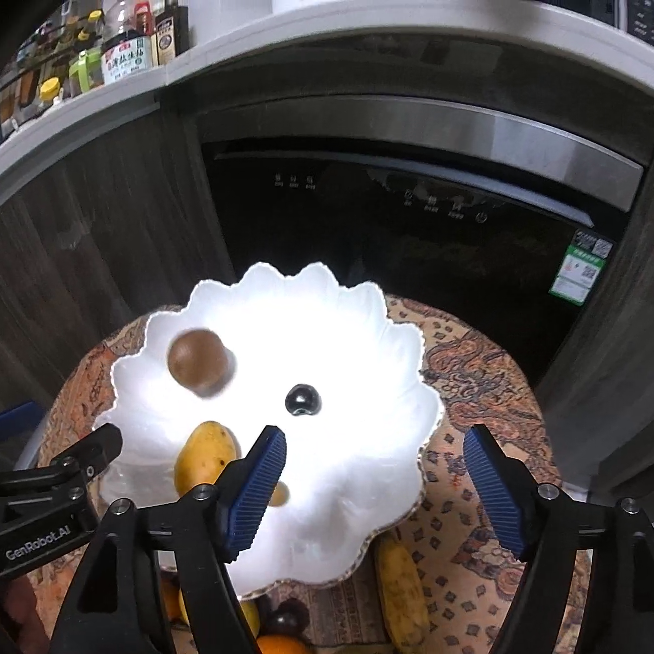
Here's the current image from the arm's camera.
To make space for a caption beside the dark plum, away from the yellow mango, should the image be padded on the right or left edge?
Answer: right
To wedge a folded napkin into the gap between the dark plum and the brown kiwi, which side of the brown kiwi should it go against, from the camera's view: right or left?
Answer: right
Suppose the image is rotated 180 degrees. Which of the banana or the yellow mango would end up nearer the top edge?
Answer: the banana
